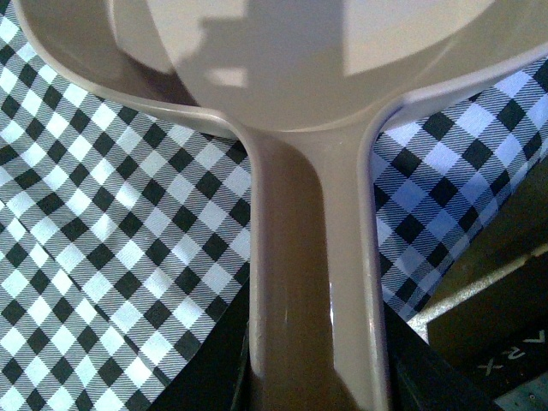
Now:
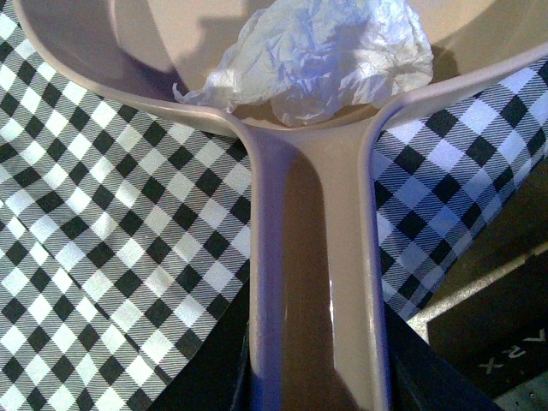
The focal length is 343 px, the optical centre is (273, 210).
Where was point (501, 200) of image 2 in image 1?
[498, 204]
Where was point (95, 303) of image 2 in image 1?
[95, 305]
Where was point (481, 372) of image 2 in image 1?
[481, 372]
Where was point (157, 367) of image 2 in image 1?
[155, 368]
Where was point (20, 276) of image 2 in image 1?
[20, 278]
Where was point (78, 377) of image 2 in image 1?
[77, 378]
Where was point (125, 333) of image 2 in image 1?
[124, 334]
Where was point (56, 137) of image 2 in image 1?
[57, 139]
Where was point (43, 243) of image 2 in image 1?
[43, 245]
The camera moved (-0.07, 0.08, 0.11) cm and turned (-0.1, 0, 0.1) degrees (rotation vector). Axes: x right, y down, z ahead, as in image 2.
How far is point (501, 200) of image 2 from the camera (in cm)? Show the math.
In image 1: (498, 204)
Lens distortion: small
Corrected for the turn = (498, 204) rotated by (0.1, 0, -0.1) degrees = (498, 203)
Disparity in x = 498 - 501 = -3 px, too small to triangulate
Depth ≈ 16.0 cm
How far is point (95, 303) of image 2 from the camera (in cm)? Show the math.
In image 1: (95, 305)
Lens distortion: small
Corrected for the turn = (95, 305) rotated by (0.1, 0, -0.1) degrees = (95, 305)
Disparity in y = 305 - 303 = 2 px, too small to triangulate
Depth ≈ 16.0 cm
